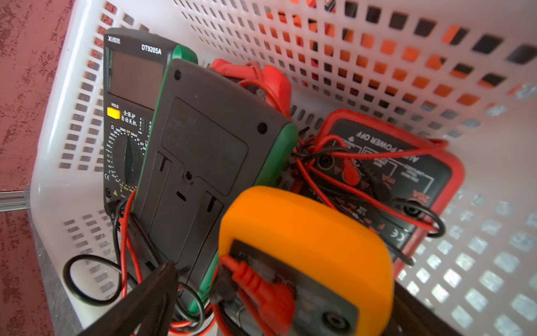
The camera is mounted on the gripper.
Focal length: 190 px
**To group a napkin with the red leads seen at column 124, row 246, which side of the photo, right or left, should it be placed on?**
left

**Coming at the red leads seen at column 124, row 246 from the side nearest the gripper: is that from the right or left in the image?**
right

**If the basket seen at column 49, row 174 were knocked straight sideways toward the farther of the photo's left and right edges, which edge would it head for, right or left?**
right

